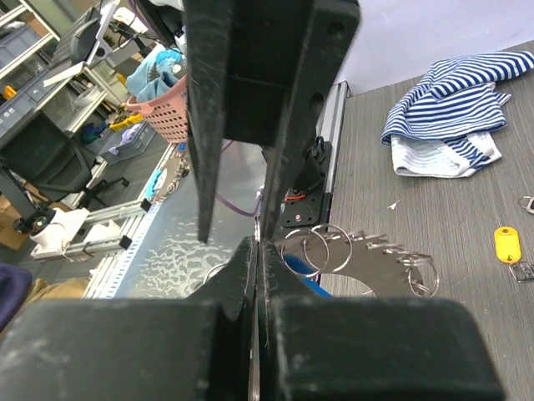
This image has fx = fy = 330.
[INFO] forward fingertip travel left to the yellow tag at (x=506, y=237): 13.0 centimeters
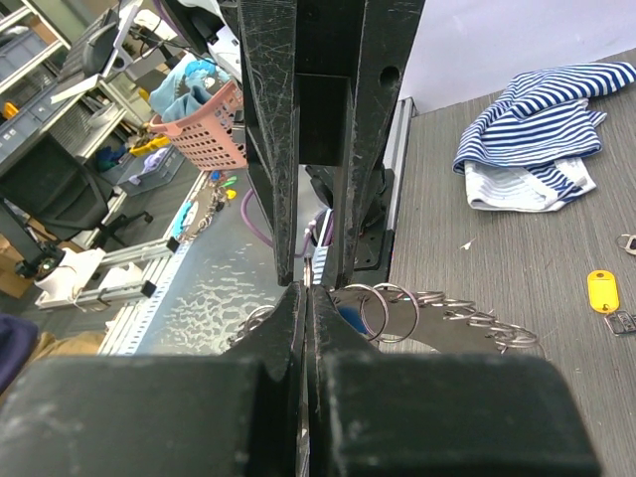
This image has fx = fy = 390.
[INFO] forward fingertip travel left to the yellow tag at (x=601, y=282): 13.1 centimeters
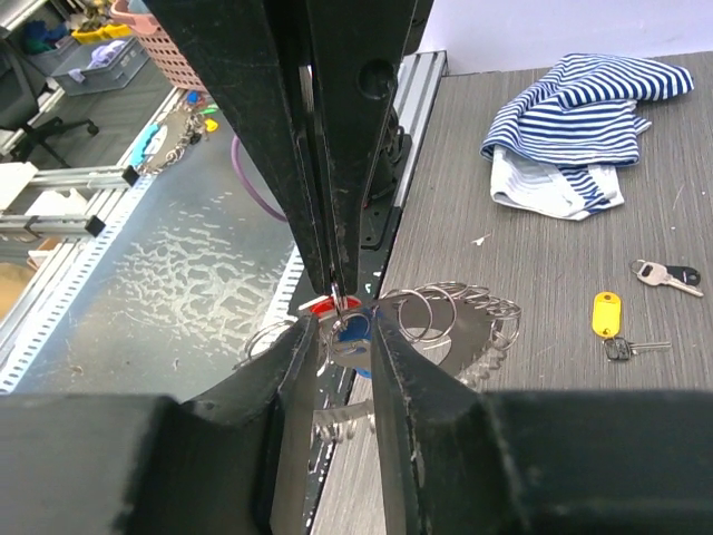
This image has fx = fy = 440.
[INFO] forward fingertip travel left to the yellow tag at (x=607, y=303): 16.0 centimeters
